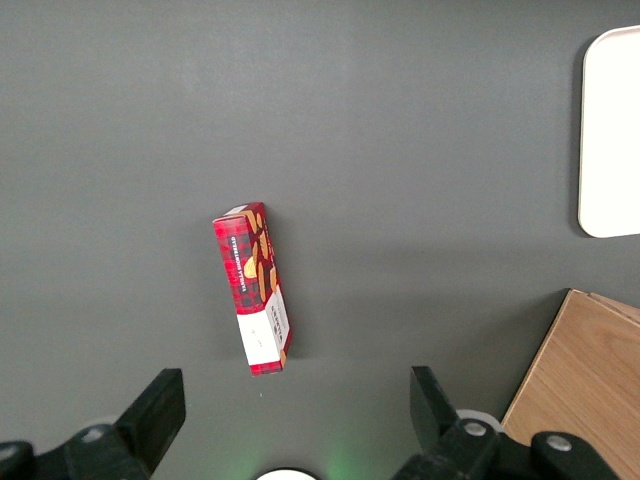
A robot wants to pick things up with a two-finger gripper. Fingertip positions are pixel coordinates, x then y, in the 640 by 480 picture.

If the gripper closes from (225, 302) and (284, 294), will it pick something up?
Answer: Yes

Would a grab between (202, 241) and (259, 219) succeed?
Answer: No

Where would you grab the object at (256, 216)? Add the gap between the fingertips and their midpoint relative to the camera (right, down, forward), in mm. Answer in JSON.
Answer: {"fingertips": [[223, 297], [283, 289]], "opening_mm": 81, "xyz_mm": [-91, 63, 509]}

